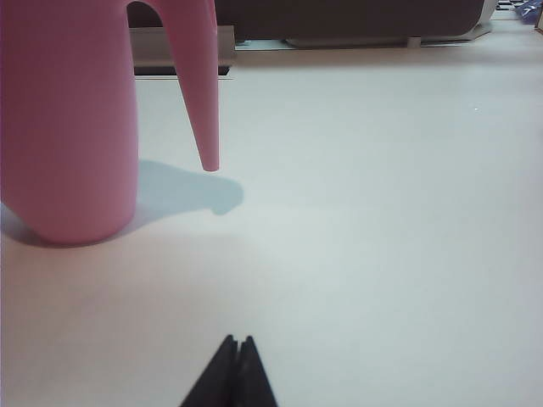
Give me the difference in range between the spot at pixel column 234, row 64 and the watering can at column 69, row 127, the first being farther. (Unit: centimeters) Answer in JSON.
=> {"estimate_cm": 45.3}
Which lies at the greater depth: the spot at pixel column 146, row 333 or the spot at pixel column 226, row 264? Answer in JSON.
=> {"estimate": "spot at pixel column 226, row 264"}
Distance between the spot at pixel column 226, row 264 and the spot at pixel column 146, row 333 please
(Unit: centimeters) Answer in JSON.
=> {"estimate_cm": 7.3}
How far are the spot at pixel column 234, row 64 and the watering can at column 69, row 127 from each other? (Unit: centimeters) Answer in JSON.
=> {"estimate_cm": 50.0}
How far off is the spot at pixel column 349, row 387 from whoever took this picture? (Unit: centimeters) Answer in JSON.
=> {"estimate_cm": 21.2}
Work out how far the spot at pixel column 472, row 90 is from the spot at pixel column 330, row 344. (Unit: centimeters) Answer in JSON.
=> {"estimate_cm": 46.7}
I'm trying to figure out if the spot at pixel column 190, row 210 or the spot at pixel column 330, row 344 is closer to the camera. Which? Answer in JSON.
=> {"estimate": "spot at pixel column 330, row 344"}
